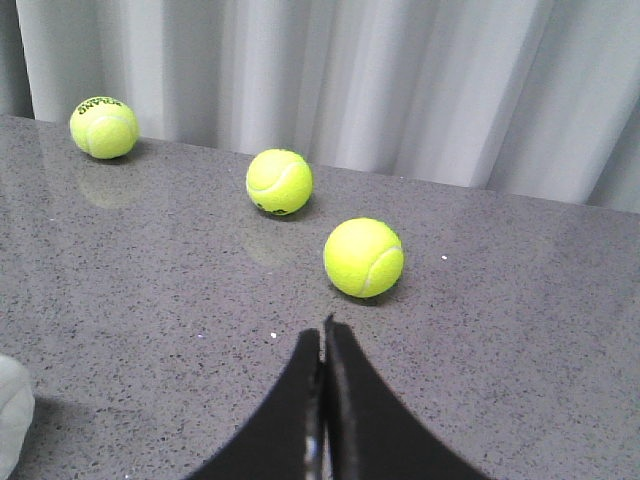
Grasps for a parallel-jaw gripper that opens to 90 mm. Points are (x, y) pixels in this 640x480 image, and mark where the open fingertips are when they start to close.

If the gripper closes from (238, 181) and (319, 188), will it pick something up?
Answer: Yes

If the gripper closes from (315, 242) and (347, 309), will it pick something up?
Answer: No

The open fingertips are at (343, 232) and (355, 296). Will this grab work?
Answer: Yes

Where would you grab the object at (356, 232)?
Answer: [[313, 259], [414, 268]]

